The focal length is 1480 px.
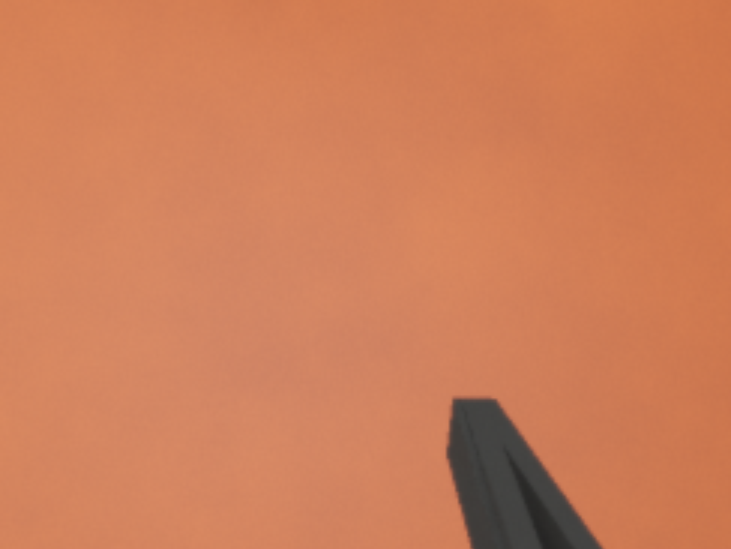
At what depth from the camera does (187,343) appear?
28.7 centimetres

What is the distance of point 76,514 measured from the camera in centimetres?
27.7

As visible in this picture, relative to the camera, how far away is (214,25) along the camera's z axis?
30.0cm

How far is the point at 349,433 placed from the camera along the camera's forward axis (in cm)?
29.1

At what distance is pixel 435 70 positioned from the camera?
0.309 metres

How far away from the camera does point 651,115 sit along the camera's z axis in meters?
0.317

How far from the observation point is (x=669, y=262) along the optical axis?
31.1 centimetres

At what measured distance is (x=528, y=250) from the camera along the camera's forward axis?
0.305 meters
